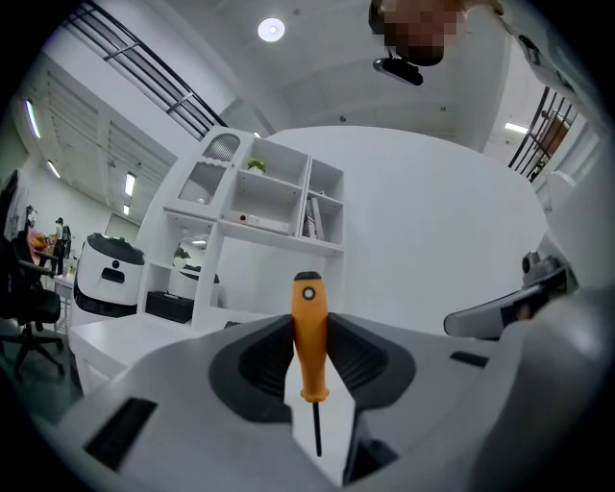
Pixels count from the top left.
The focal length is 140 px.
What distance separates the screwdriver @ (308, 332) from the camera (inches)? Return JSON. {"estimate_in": 3.8}
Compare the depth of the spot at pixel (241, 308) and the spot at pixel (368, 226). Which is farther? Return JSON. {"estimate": "spot at pixel (241, 308)"}
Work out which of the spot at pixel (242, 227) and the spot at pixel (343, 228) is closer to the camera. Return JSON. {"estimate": "spot at pixel (242, 227)"}
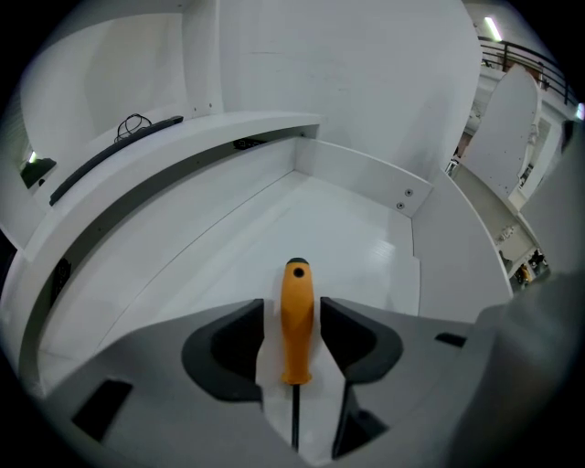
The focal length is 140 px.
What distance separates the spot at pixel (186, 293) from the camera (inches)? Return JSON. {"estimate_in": 4.6}
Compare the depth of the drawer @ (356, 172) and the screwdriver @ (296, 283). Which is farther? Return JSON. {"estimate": "drawer"}
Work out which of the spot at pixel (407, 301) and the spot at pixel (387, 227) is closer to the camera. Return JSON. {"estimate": "spot at pixel (407, 301)"}
